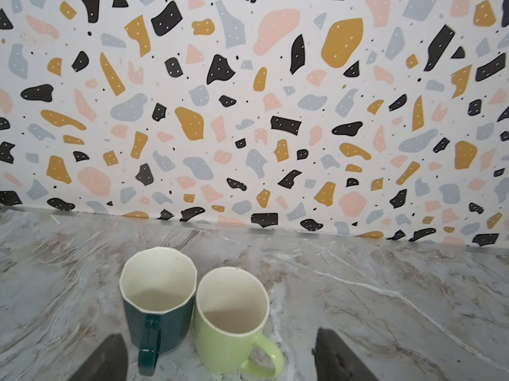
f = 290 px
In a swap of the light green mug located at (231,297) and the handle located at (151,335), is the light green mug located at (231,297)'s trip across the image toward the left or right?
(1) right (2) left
(2) left
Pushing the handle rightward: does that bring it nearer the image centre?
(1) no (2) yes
(2) yes
